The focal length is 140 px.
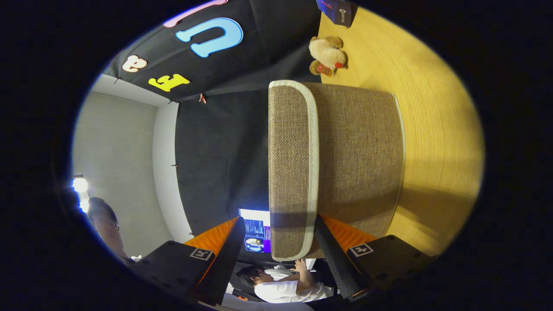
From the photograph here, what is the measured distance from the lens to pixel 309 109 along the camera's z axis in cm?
12.0

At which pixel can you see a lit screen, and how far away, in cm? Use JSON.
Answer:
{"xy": [256, 231], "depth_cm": 98.9}

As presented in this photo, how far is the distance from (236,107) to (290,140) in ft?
3.679

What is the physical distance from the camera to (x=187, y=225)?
132.1 cm

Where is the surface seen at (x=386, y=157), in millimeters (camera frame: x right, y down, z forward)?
(122, -4, 131)

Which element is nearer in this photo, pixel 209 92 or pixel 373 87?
pixel 373 87

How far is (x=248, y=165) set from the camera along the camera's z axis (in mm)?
1084

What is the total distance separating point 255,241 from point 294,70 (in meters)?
1.562

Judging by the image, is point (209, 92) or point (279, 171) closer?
point (279, 171)

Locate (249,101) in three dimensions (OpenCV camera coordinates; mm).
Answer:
(-255, -555, 1037)

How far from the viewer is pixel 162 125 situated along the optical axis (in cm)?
130.0

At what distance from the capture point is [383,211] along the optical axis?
0.139 m

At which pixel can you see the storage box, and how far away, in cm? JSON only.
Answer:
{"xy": [341, 168], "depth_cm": 13.4}

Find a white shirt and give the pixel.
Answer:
(285,287)

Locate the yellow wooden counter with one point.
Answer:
[436,142]

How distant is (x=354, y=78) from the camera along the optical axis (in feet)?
0.841

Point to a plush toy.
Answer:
[327, 54]

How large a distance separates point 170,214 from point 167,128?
1.313 metres

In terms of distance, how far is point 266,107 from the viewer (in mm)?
1011

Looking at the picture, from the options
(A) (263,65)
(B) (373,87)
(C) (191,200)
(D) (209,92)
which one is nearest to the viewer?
(B) (373,87)

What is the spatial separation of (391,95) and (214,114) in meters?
1.297

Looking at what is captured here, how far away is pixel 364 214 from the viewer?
139 millimetres
